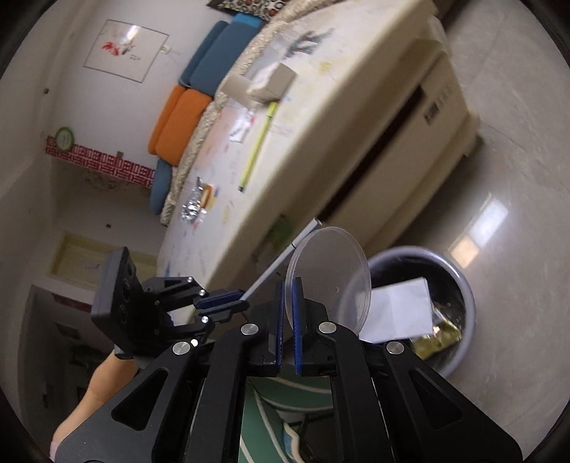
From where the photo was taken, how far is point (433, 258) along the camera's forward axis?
270 millimetres

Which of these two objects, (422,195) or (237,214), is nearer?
(237,214)

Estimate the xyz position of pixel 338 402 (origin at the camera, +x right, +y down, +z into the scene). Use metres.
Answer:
(0.014, 0.049, 0.048)

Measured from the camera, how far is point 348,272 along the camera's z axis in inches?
6.41

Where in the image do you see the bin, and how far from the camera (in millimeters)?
(467, 303), 208 millimeters

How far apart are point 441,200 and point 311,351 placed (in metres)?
0.59

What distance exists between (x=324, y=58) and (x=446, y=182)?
45.6cm

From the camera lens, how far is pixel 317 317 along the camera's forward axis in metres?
0.09

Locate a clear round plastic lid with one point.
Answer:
(330, 274)

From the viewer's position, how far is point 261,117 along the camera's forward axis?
0.38 m

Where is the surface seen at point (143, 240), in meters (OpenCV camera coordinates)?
(-2.464, 0.144, 3.127)

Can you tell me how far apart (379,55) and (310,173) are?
0.652 feet

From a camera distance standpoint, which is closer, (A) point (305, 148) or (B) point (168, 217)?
(A) point (305, 148)

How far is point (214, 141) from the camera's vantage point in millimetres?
645

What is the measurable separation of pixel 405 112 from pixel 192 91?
197.8 cm

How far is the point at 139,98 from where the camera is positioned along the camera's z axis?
1594mm

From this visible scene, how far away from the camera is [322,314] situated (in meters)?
0.09

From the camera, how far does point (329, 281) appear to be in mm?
155

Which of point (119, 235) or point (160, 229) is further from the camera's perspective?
point (160, 229)
